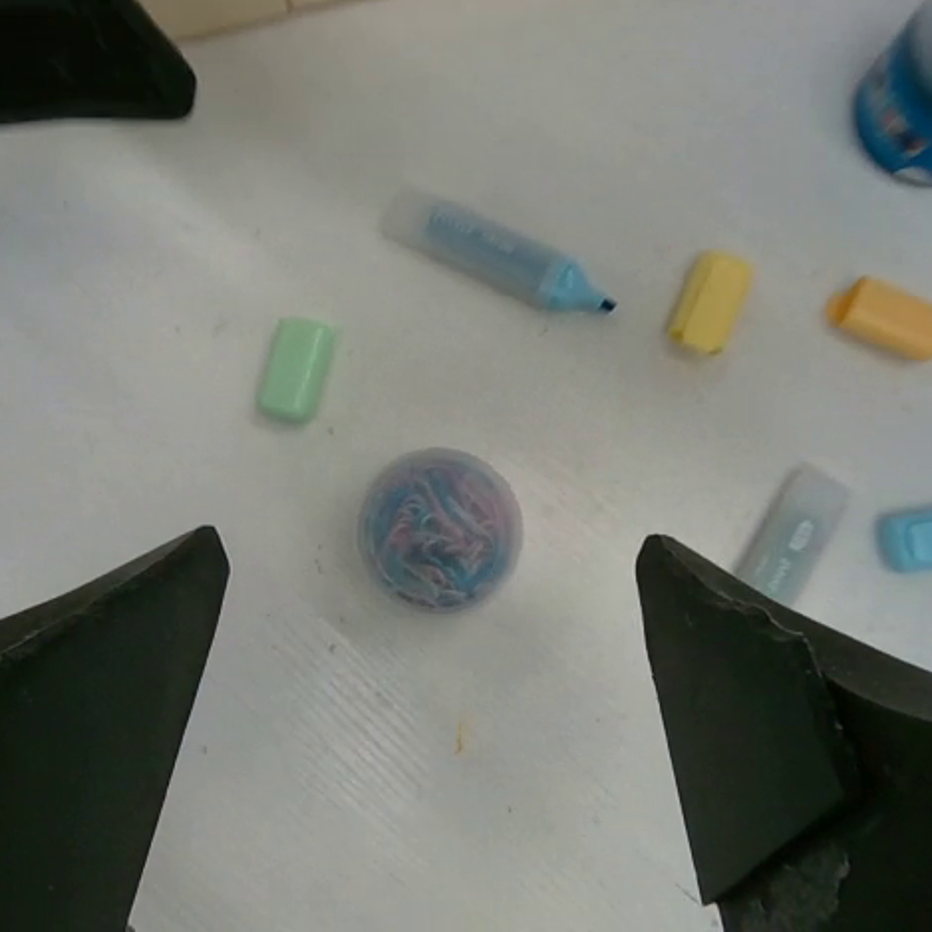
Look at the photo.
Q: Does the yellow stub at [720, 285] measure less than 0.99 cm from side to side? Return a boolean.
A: False
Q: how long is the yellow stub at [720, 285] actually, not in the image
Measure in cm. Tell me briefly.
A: Roughly 4.2 cm at its longest.
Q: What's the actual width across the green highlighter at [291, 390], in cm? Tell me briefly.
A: Approximately 2.3 cm.
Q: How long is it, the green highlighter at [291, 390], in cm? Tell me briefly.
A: Approximately 4.2 cm.
